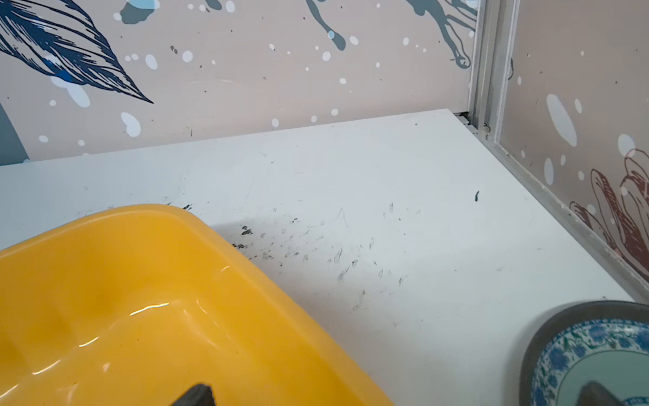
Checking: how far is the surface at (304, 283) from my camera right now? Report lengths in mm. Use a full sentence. The surface at (304, 283) sits 275 millimetres from the camera.
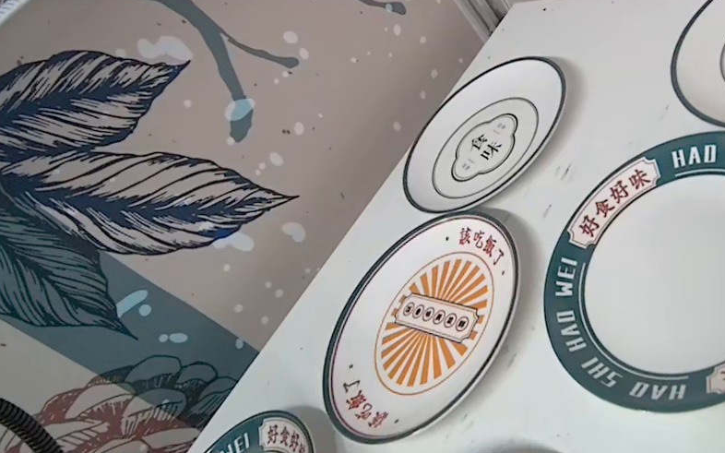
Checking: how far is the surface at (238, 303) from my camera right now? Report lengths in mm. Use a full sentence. The surface at (238, 303) sits 702 millimetres from the camera.
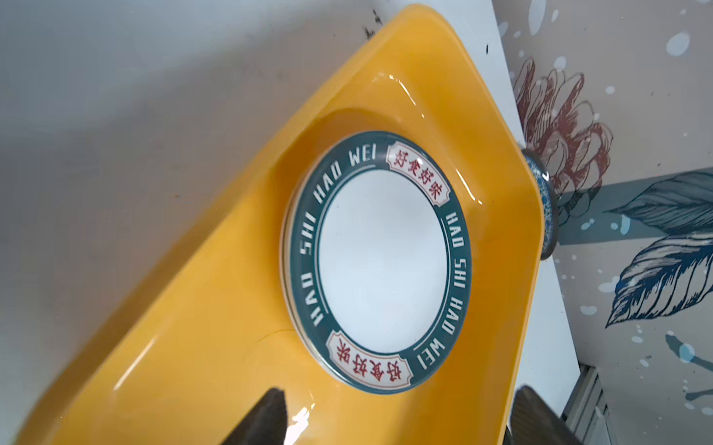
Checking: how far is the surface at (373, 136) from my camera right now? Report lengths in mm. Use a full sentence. The surface at (373, 136) sits 253 millimetres from the camera.
